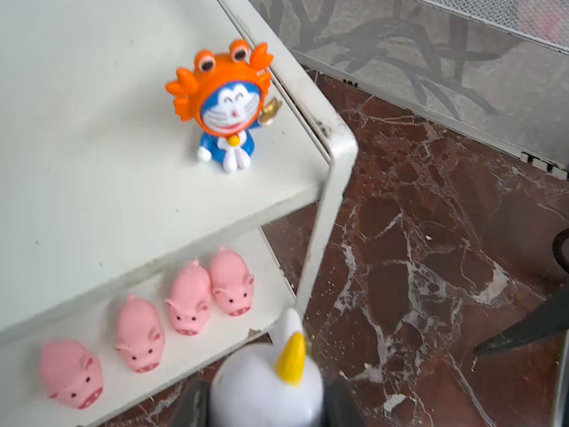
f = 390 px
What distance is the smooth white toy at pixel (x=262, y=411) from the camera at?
3.3 in
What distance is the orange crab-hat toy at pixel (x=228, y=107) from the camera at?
5.4 in
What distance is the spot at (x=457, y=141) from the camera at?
24.5 in
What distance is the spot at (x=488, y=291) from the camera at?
20.0 in
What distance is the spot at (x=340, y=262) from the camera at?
20.3 in
